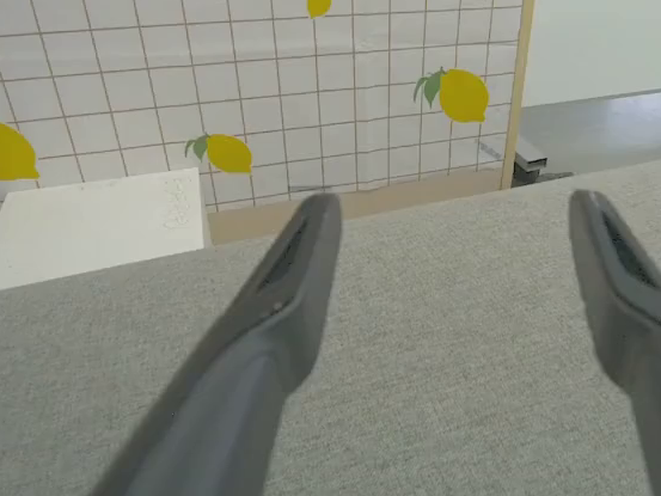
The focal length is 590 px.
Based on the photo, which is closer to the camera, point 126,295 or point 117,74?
point 126,295

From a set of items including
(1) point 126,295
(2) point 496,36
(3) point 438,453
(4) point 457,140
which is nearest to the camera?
(3) point 438,453

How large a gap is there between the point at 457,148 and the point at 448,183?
0.061 metres

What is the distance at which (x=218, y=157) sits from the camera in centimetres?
77.9

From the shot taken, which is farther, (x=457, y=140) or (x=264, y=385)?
(x=457, y=140)

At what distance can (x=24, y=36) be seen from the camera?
25.38 inches

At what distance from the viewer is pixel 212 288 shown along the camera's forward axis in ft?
0.932

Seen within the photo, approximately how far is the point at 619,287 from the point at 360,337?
0.557 ft

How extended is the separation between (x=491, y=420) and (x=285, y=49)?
601 mm

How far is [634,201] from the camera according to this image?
0.315m

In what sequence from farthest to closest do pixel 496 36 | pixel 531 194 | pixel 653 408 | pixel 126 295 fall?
pixel 496 36 → pixel 531 194 → pixel 126 295 → pixel 653 408

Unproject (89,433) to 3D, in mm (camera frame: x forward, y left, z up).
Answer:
(218, 79, -61)

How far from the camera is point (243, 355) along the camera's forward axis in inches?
3.12

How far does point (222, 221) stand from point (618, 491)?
0.710 meters

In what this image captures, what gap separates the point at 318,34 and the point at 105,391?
572mm

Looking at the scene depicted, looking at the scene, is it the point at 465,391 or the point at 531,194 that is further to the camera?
the point at 531,194

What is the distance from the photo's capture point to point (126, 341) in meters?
0.255

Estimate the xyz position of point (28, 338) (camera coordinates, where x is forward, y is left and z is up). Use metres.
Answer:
(0.265, 0.121, -0.036)

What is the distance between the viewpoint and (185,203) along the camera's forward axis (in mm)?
723

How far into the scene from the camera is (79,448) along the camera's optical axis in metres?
0.213

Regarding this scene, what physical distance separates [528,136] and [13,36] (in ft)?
2.740

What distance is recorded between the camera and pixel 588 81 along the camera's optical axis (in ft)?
3.470

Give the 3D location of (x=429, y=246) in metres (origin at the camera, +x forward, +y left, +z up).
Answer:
(0.293, -0.050, 0.001)
